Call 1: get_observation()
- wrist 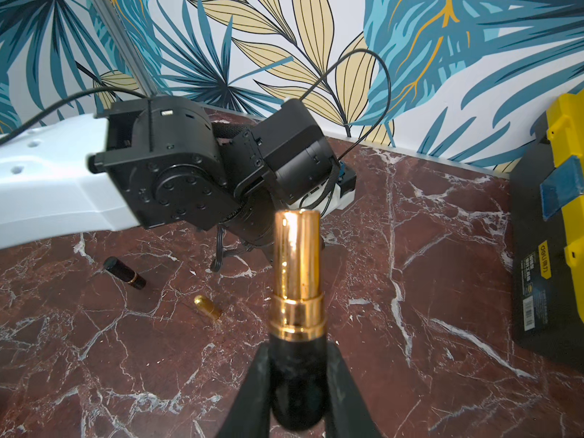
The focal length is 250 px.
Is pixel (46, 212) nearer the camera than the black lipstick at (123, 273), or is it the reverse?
Pixel (46, 212).

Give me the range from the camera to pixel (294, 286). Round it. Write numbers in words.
Eight centimetres.

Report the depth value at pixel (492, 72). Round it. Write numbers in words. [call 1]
Forty-two centimetres.

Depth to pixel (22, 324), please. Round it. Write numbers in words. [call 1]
Forty-two centimetres.

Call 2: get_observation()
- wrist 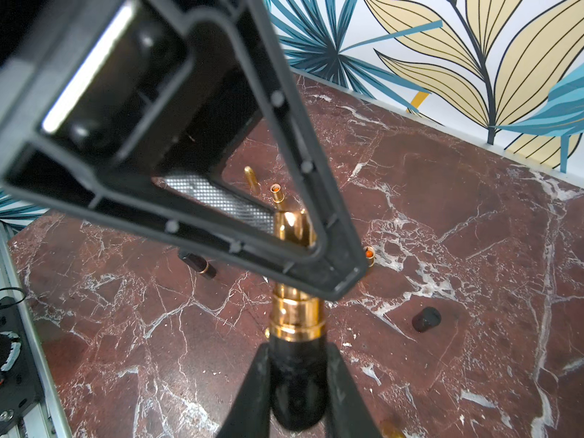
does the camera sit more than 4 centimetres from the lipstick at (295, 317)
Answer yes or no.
Yes.

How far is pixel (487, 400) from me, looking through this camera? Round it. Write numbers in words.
Twenty-seven centimetres.

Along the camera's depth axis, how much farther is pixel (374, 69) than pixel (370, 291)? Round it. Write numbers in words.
Seventeen centimetres.

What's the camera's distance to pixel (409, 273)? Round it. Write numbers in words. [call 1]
Forty-one centimetres.

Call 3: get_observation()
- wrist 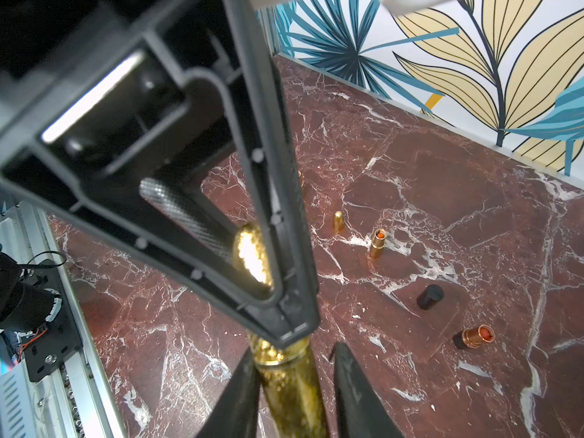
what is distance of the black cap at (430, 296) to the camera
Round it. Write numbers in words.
Thirty-one centimetres.

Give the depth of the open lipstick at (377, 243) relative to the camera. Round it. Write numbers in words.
Thirty-five centimetres.

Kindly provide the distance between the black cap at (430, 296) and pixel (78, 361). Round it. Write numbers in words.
Fifty-one centimetres.

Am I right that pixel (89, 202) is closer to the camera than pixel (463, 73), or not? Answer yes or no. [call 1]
Yes.

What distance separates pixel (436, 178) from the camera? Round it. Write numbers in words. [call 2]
Forty-two centimetres.

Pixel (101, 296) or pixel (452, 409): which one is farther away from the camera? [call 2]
Pixel (101, 296).

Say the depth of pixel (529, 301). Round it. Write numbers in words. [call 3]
Thirty-three centimetres.

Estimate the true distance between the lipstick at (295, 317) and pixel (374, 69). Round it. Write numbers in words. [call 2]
Fifty-eight centimetres.

